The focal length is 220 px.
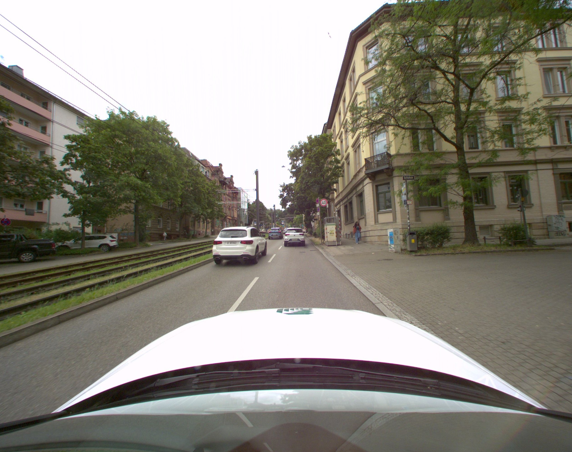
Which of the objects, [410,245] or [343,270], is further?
[410,245]

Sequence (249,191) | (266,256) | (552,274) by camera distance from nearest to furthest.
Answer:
1. (552,274)
2. (266,256)
3. (249,191)

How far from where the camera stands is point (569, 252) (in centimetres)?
819

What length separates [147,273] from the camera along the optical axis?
785 centimetres

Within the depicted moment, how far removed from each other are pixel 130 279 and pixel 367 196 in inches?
568

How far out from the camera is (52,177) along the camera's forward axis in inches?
691

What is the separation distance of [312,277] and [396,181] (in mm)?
10708

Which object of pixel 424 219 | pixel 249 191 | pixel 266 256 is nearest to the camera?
pixel 266 256

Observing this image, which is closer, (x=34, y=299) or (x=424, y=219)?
(x=34, y=299)

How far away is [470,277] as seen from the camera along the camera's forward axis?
5.44m

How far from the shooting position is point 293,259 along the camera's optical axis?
10776mm

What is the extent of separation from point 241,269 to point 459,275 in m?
6.86

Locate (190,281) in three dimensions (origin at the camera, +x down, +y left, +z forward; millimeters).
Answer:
(1619, 2810, 6574)

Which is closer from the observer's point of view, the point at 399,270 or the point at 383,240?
the point at 399,270

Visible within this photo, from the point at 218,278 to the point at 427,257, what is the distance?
8213mm

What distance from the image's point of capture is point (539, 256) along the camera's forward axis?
7.56 meters

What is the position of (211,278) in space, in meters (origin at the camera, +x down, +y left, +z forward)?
(1.64, 2.34, 7.06)

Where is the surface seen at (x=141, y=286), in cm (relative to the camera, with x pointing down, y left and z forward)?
(152, 369, 573)

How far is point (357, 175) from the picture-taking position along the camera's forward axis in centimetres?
1805

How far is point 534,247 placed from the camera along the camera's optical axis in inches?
363

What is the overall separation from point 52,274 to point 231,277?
22.1 ft

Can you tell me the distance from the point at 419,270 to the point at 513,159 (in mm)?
13948

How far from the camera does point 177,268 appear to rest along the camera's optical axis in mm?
8101
